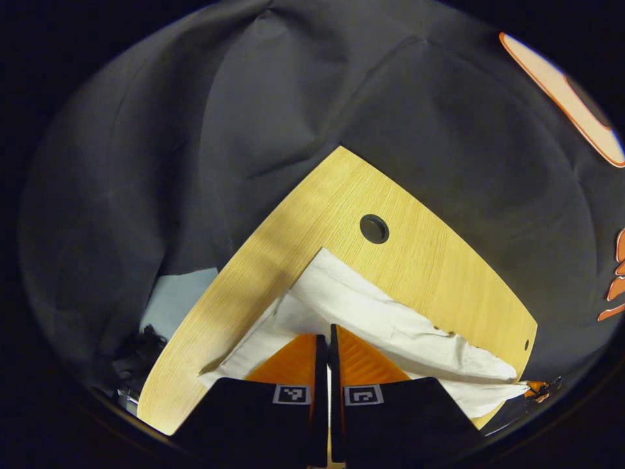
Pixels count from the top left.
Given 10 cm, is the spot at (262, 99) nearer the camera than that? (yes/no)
no

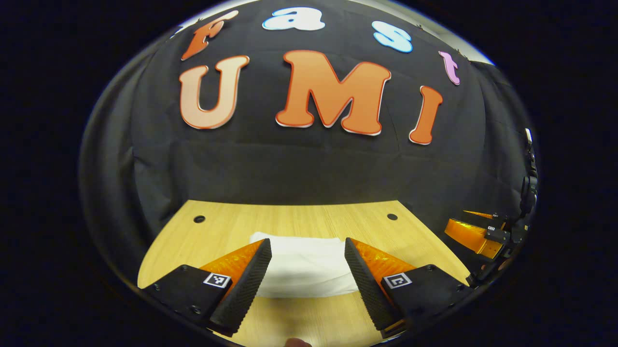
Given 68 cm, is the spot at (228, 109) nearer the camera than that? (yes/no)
yes

